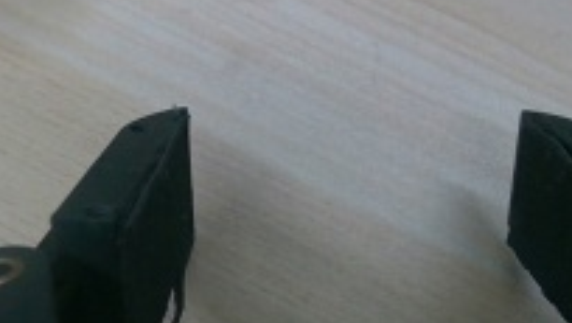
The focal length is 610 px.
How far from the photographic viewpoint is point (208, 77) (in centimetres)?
12.2

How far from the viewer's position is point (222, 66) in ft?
0.403

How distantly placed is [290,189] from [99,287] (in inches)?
2.07

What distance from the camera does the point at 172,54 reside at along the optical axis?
124mm

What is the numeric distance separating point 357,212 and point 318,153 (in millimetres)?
13

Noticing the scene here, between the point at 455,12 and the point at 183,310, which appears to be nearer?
the point at 183,310

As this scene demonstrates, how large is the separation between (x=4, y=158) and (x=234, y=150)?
0.043 m

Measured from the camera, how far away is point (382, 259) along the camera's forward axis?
108mm

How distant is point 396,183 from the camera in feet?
0.372

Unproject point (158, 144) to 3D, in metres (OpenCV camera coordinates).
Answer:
(-0.016, -0.002, 0.080)

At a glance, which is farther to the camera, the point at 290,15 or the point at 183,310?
the point at 290,15

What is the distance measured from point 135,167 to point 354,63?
61mm

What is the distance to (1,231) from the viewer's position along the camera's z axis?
11.1 cm

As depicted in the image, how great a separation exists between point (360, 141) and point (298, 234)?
21 mm

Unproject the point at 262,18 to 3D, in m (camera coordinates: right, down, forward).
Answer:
(-0.005, -0.030, 0.127)

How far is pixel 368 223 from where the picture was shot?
111mm

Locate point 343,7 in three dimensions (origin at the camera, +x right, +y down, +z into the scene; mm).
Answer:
(12, -33, 128)

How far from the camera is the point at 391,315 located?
105 mm

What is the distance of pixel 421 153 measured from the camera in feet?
0.379

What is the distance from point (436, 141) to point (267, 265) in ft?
0.129
